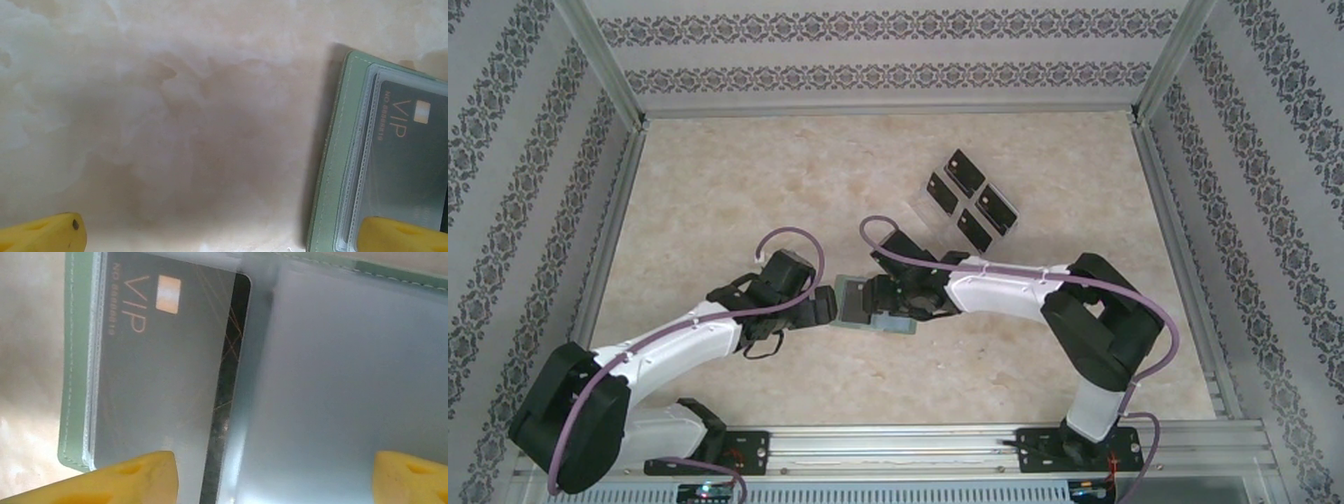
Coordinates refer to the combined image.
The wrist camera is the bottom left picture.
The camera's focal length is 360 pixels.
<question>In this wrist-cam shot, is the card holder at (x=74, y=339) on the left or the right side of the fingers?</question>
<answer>left</answer>
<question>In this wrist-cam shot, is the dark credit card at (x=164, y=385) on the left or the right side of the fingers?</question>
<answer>left</answer>
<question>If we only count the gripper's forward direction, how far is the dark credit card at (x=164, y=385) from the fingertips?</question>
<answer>Approximately 3.0 centimetres.</answer>
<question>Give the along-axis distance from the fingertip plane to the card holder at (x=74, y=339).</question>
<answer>Around 5.1 centimetres forward.</answer>
